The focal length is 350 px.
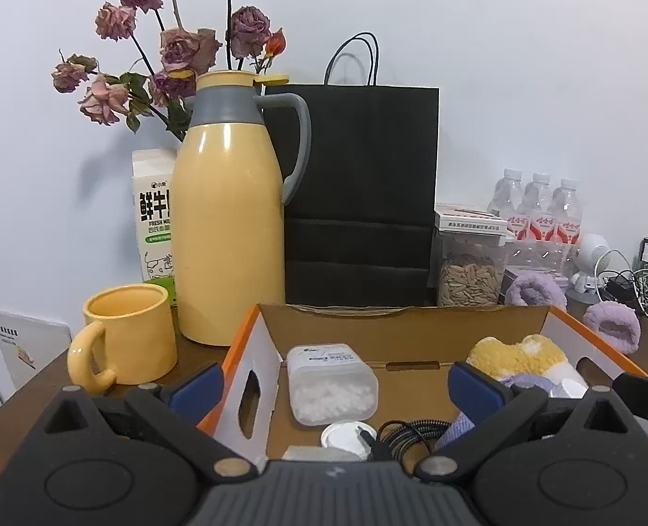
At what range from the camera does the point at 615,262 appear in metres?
0.571

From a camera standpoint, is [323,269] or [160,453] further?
[323,269]

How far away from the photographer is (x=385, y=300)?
1.679 feet

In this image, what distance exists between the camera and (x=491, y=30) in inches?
19.32

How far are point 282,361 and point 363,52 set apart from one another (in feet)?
1.669

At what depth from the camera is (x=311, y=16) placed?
0.514 metres

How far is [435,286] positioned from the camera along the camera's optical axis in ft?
1.747

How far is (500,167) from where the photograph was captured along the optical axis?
1.842 feet

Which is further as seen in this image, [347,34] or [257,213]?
[347,34]

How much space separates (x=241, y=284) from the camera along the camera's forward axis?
0.378 meters

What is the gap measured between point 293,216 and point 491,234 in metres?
0.279

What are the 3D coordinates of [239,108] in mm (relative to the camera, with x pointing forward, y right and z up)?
(353, -92, 169)

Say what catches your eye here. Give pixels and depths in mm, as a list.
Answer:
- cardboard box [405,321]: 340 mm

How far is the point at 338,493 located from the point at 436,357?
0.328 meters

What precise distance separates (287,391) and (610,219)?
2.357 feet

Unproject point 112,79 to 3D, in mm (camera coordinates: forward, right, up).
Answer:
(362, -284, 247)

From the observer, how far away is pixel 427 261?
0.493m

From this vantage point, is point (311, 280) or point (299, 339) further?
point (311, 280)
